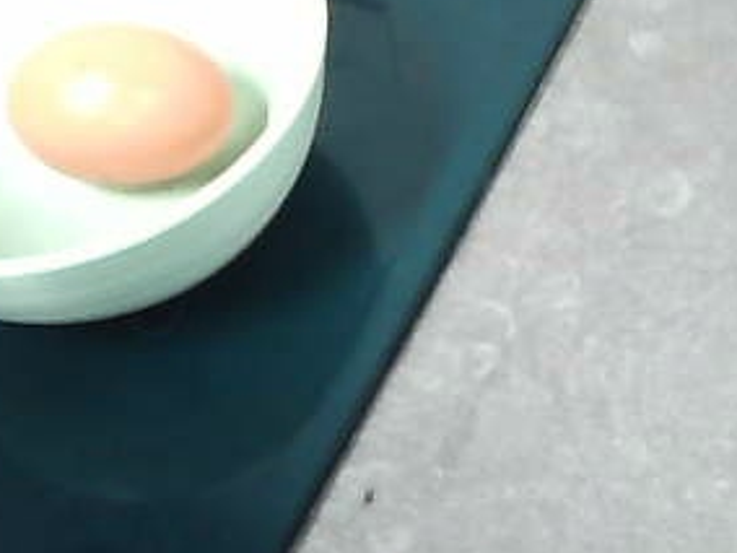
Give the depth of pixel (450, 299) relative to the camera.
307mm
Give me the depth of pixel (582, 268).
307mm
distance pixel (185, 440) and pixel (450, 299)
77mm
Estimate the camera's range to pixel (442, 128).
335mm
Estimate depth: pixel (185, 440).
290mm
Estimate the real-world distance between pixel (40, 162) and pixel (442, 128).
110mm
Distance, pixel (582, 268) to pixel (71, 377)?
135mm
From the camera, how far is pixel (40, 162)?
324mm
